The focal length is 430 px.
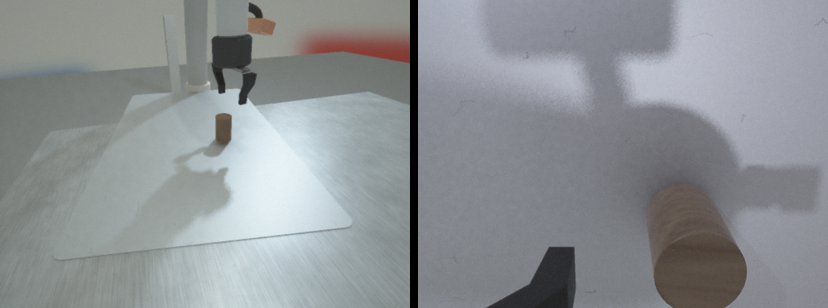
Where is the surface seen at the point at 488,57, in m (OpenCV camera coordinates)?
(-0.060, -0.043, 0.193)

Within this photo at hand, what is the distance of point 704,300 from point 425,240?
14.2 centimetres

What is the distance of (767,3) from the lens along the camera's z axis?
187mm

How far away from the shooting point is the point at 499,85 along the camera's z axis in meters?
0.20

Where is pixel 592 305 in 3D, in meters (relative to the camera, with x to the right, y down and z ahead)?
(-0.016, 0.080, 0.227)

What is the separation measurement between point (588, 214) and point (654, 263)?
0.194 ft

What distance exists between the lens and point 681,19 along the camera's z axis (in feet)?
0.62

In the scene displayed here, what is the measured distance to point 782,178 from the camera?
0.684 feet

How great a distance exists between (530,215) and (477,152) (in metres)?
0.04

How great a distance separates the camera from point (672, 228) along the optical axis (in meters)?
0.17

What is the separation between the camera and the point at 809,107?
0.20 metres

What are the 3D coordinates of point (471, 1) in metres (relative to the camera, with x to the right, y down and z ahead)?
(-0.066, -0.066, 0.186)

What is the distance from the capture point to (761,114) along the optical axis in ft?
0.66

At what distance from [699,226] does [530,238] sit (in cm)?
9.4

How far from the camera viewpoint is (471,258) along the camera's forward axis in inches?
8.63

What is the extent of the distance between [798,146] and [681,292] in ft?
0.30

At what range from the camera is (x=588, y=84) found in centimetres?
19.6
